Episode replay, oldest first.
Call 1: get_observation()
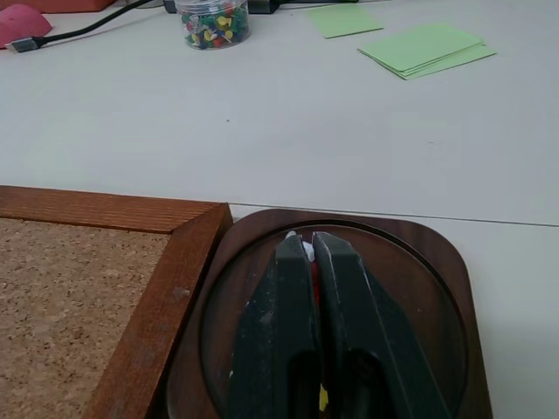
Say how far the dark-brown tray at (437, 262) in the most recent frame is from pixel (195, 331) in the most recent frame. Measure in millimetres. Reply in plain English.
Roughly 88 mm.
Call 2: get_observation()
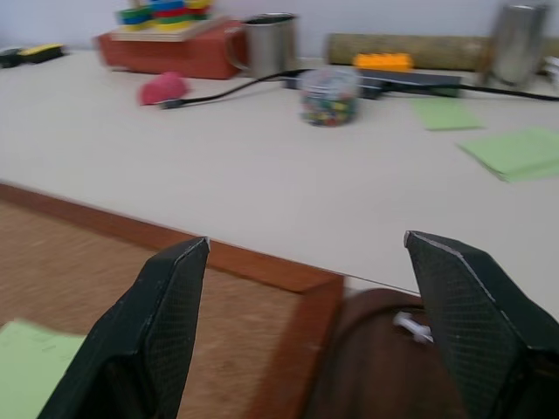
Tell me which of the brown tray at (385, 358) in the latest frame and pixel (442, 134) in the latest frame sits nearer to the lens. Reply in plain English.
Closer: the brown tray at (385, 358) in the latest frame
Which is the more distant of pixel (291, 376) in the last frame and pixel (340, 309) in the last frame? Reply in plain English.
Pixel (340, 309) in the last frame is farther.
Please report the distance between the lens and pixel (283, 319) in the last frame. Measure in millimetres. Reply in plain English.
That's 160 mm.
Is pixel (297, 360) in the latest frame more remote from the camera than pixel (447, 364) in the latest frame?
Yes.
